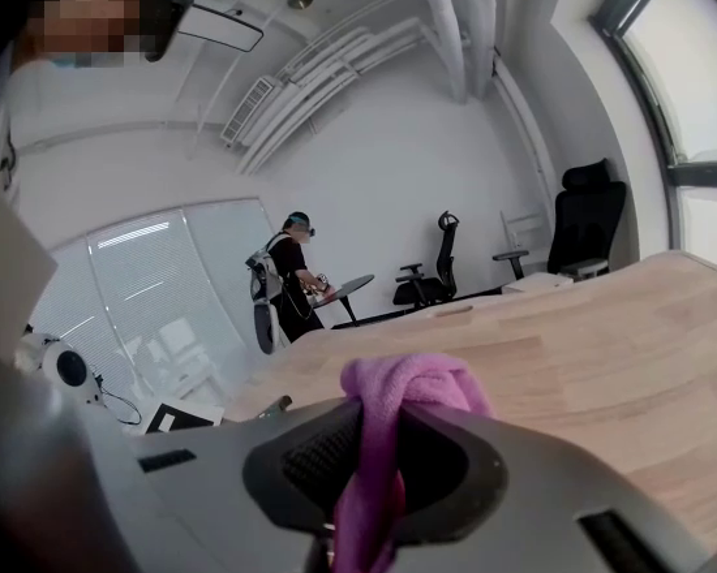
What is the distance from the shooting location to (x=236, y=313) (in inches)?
82.44

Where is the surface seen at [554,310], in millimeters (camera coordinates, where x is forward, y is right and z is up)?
(261, 361, -39)

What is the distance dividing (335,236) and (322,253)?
1.064 feet

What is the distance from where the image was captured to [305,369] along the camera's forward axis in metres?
0.527

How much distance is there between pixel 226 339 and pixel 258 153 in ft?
7.615

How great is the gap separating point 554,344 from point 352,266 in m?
2.355

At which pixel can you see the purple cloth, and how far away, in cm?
(400, 384), 9.2 cm

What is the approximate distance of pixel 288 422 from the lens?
6.9cm

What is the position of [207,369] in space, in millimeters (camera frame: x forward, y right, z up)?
(1694, -1579, -820)

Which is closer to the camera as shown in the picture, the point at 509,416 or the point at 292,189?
the point at 509,416

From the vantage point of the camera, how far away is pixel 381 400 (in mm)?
89

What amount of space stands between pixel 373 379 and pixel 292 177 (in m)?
3.046

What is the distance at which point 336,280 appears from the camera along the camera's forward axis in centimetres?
268.7

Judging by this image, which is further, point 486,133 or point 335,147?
point 335,147

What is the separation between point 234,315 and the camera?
206.1cm

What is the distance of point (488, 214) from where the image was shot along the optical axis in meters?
1.598

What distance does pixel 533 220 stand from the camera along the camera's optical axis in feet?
4.494

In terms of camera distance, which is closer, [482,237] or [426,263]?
[482,237]
